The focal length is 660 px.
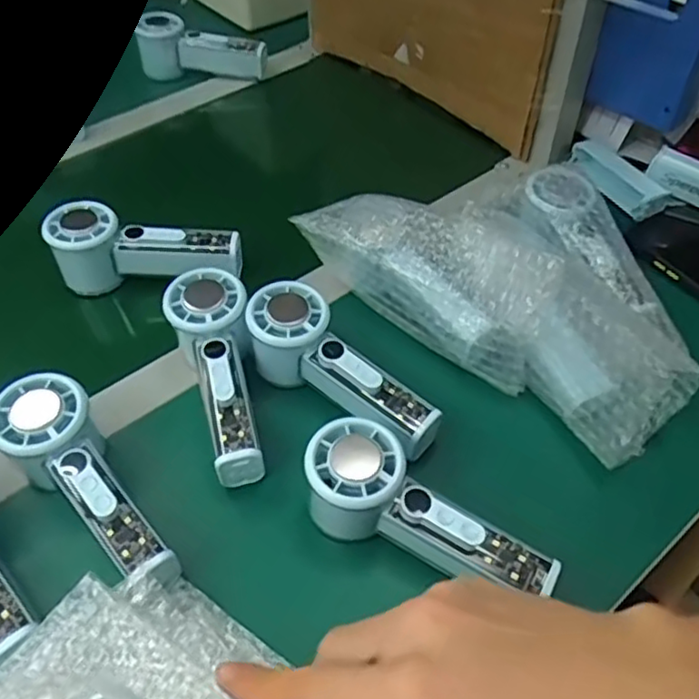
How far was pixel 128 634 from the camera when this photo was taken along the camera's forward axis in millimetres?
334

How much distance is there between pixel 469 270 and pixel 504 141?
26.7 centimetres

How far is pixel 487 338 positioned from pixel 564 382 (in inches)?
2.35

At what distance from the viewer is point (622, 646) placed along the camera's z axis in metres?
0.23

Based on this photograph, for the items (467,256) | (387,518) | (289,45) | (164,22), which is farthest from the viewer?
(289,45)

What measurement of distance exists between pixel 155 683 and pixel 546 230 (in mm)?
406

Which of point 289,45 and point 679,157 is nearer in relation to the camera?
point 679,157

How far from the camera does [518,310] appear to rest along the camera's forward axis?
438 mm

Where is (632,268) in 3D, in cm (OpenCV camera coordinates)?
(21.2, -6.1, 49.2)

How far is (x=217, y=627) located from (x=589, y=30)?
53.6 centimetres

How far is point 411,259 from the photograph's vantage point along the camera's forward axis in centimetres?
48.2

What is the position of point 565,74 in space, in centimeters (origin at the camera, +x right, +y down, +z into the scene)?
(19.4, -24.8, 59.3)

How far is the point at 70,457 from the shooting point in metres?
0.39

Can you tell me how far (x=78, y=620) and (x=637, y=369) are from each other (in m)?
0.34

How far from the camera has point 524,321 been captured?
436mm

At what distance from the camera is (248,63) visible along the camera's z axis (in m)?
0.76

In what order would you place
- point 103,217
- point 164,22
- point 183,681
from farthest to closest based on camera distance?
1. point 164,22
2. point 103,217
3. point 183,681

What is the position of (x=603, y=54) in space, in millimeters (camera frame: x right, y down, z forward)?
(218, -253, 564)

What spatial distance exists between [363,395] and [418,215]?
15.2cm

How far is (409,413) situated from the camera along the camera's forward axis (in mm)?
431

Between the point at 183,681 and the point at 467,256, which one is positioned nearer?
the point at 183,681

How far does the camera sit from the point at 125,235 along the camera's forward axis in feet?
1.75

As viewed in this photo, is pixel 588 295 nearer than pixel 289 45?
Yes
